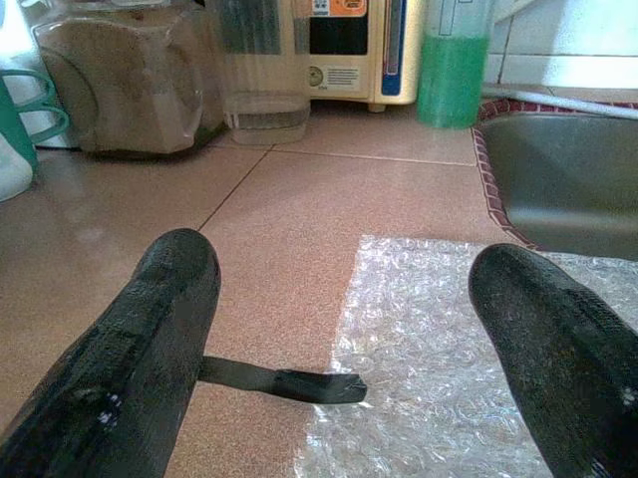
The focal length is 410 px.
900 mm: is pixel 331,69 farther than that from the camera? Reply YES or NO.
NO

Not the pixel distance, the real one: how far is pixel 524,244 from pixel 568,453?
Roughly 190 mm

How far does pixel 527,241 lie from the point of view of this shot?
Roughly 242 mm

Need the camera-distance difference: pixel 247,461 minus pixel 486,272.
Roughly 44 mm

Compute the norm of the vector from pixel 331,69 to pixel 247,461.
Roughly 356 mm

